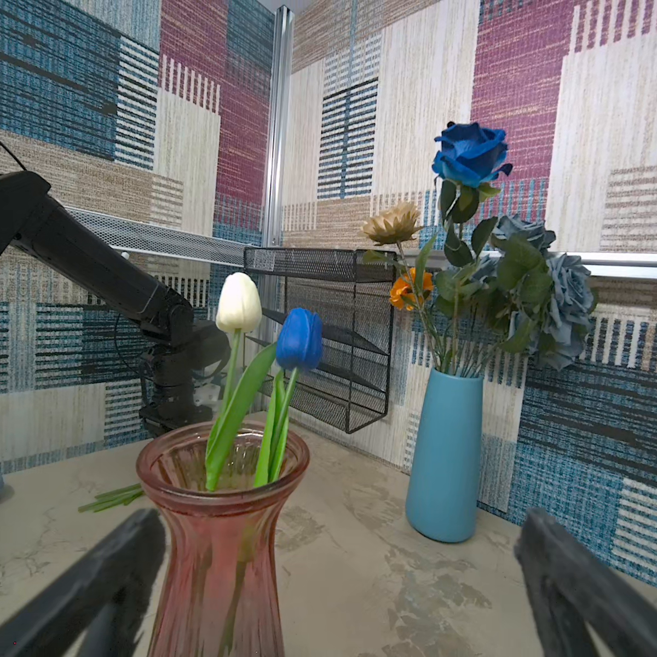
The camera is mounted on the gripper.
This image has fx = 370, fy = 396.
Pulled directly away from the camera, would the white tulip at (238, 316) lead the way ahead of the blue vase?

no

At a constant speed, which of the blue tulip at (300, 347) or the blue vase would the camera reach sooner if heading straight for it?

the blue tulip

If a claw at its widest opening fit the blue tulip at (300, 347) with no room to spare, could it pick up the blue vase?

no

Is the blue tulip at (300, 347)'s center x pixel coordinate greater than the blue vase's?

no

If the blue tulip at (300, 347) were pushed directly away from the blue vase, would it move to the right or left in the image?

left

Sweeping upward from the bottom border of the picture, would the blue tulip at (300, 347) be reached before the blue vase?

no

